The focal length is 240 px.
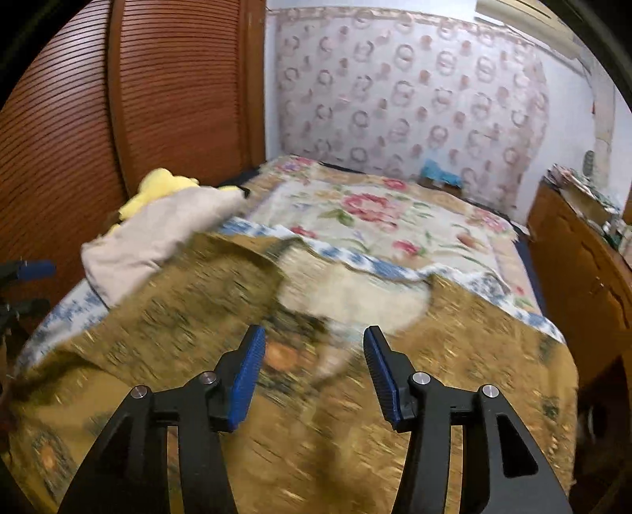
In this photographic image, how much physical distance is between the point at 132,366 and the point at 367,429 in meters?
0.195

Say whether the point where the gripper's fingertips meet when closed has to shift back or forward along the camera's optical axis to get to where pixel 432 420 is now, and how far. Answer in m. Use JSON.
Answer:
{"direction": "back", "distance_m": 0.075}

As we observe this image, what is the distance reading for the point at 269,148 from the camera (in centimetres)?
208.5

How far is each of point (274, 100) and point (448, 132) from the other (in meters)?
1.468

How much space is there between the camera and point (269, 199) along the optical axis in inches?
37.79

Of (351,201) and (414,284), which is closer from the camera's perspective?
(414,284)

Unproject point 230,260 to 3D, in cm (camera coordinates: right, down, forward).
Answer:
(-9.4, -1.4, 27.1)

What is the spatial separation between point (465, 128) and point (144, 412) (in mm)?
2042

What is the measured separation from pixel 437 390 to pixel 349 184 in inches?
46.61

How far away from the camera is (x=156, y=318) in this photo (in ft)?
0.673

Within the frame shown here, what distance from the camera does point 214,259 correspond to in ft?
0.897

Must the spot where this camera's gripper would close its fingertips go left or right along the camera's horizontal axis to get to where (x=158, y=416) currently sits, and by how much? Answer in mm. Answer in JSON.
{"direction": "left", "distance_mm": 48}

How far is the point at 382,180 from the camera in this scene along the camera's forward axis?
1206 millimetres

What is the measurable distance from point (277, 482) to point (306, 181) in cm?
119.3

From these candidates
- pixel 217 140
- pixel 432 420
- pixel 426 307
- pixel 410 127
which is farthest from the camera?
pixel 410 127

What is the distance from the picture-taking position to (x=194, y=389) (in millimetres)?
66

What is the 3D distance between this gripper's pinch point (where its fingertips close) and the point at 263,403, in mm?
68

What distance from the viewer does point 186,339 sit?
0.192m

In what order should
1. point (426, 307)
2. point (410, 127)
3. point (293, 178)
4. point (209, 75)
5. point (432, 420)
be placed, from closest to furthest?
point (432, 420), point (426, 307), point (209, 75), point (293, 178), point (410, 127)

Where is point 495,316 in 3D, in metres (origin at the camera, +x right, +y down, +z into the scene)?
(0.195, 0.046, 0.215)

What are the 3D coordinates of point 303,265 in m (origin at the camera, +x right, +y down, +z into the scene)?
(-0.011, -0.009, 0.268)

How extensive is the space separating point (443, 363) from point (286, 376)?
0.129 meters

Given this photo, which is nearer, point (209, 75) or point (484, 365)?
point (484, 365)

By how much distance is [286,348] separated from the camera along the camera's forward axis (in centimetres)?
18.9

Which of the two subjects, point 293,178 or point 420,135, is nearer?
point 293,178

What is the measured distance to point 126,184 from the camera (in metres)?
0.646

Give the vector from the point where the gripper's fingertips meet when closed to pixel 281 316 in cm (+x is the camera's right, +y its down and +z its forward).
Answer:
(-2.9, 0.1, 8.4)
